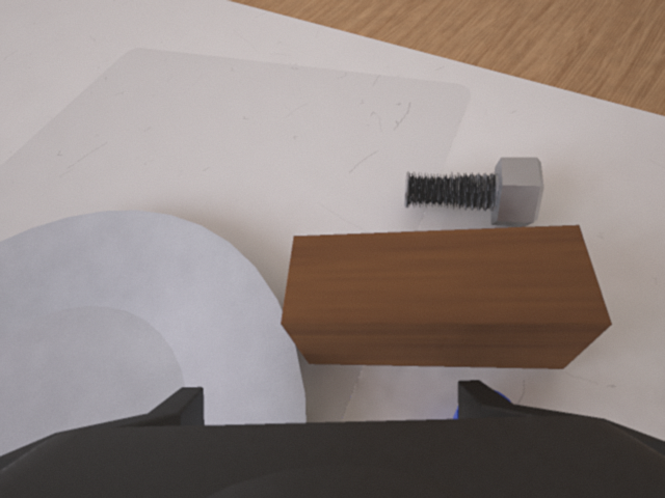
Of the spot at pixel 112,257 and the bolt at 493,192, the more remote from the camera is the spot at pixel 112,257.
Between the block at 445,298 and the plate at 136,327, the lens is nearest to the block.
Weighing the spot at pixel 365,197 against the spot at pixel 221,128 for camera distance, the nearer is the spot at pixel 365,197.
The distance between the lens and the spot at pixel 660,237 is 189 mm.
